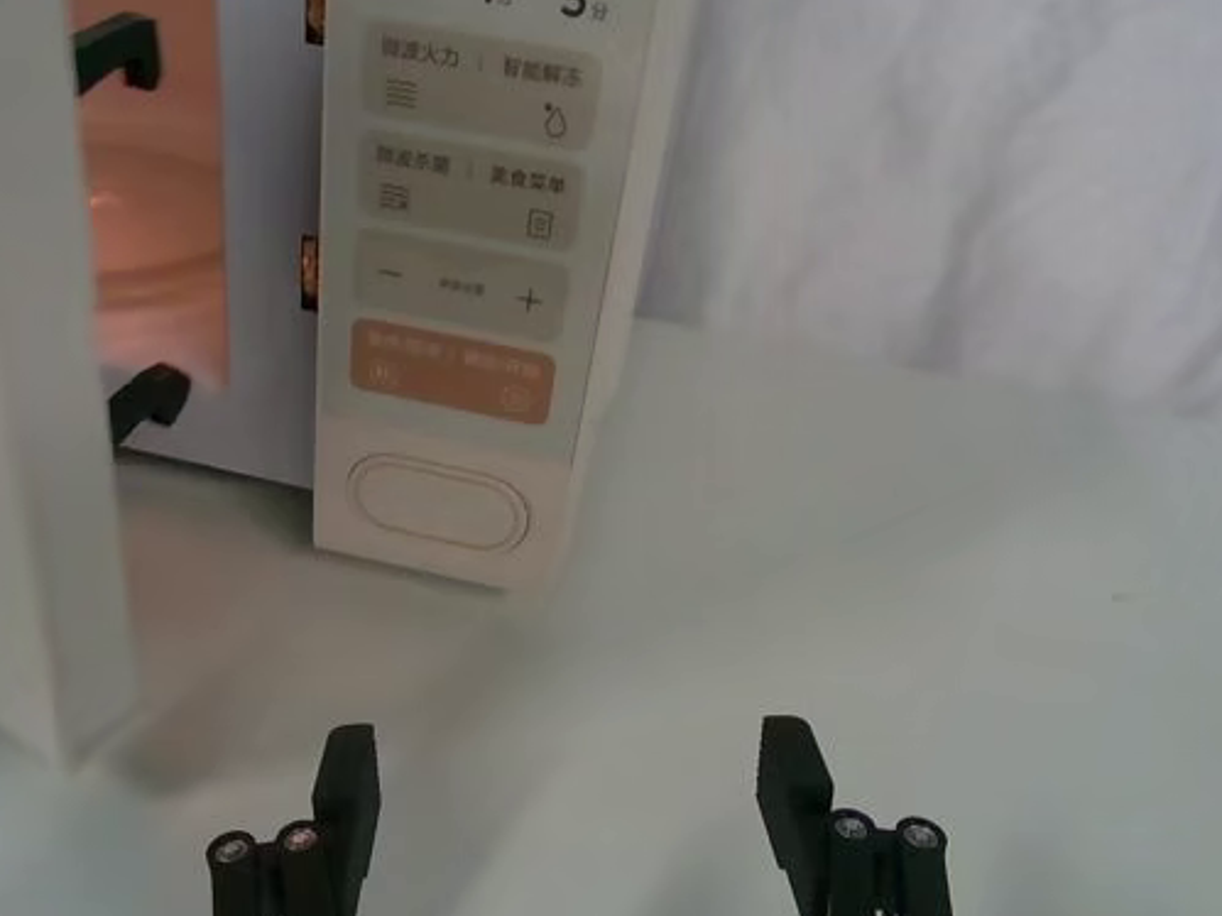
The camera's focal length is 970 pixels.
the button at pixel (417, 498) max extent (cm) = 5.7
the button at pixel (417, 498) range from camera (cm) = 29.7
